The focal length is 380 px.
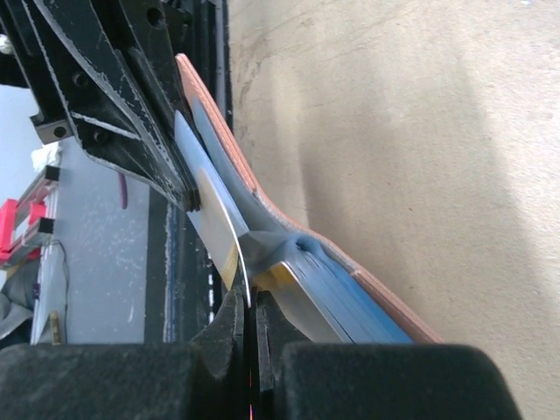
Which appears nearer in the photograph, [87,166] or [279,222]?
[279,222]

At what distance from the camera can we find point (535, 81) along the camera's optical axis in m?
0.171

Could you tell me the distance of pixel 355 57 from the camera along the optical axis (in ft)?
0.809

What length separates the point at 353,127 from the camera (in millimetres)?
238

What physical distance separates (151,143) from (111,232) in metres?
0.370

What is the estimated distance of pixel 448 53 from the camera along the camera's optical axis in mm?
202

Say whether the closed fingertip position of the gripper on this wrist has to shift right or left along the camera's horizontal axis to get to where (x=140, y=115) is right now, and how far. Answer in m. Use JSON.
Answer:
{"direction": "left", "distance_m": 0.045}

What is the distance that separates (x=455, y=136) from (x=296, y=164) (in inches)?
4.24

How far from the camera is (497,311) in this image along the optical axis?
6.51 inches

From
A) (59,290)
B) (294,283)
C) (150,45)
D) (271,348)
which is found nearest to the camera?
(271,348)

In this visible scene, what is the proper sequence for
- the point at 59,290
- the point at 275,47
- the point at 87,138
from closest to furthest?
the point at 87,138 < the point at 275,47 < the point at 59,290

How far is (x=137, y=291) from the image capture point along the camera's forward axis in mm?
396

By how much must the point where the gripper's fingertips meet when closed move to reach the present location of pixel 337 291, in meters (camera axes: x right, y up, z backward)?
(0.030, 0.011, 0.019)

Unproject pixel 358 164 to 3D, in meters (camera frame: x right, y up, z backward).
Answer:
(0.046, 0.027, -0.230)

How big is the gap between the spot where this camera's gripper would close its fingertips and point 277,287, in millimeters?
19

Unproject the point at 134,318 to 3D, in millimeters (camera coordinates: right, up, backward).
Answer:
(-155, -115, -392)

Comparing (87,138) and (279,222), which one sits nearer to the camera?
(279,222)

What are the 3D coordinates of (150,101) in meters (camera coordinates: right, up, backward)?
(-0.054, 0.046, -0.156)

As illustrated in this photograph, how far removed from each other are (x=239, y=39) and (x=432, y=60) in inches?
7.94

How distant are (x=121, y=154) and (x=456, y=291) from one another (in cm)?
17.3

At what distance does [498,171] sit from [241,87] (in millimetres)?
227

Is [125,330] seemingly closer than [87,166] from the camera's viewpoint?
Yes

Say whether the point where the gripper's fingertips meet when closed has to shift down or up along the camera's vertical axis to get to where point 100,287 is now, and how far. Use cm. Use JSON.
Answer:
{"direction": "down", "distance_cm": 6.3}

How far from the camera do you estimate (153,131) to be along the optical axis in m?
0.151

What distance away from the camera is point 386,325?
123mm

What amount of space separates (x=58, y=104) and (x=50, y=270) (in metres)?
0.587

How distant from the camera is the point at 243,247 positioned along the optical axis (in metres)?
0.132
